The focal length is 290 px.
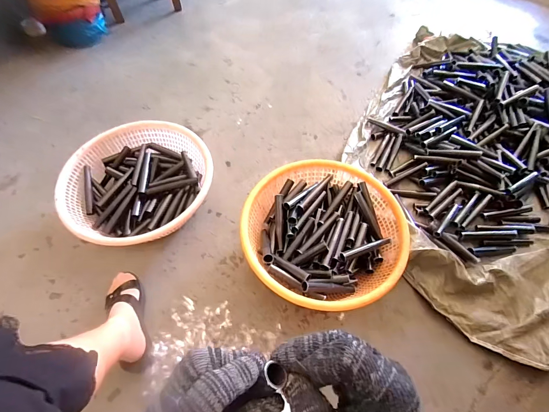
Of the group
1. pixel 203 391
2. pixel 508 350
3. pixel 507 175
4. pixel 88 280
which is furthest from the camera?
pixel 507 175

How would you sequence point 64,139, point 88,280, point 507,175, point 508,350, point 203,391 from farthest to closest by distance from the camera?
point 64,139 → point 507,175 → point 88,280 → point 508,350 → point 203,391

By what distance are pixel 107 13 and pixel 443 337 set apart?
1781 mm

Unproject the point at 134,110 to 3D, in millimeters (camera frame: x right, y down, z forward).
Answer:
(-530, -365, 1116)

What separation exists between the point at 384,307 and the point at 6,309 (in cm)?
94.7

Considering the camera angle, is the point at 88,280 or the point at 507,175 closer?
the point at 88,280

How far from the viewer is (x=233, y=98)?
1140 millimetres

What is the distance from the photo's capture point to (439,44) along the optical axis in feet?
3.941

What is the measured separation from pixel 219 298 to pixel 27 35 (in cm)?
154.8

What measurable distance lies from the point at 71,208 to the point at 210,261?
0.391 meters

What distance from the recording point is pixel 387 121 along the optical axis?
3.428 ft

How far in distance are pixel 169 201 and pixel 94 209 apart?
0.214 m

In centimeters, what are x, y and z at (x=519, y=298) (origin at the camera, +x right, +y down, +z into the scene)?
(61.2, 23.0, 73.3)

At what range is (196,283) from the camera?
2.562 feet

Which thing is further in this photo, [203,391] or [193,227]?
[193,227]

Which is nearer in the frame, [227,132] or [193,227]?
[193,227]

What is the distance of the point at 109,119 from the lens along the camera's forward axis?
109.8cm

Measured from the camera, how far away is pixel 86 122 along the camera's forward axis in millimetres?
1097

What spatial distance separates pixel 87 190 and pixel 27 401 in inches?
25.85

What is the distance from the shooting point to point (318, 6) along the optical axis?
145.2 centimetres

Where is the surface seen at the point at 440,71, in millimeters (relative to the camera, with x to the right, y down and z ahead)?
(624, -504, 1101)

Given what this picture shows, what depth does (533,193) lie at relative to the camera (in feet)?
2.937

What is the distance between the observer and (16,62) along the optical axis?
130.1cm
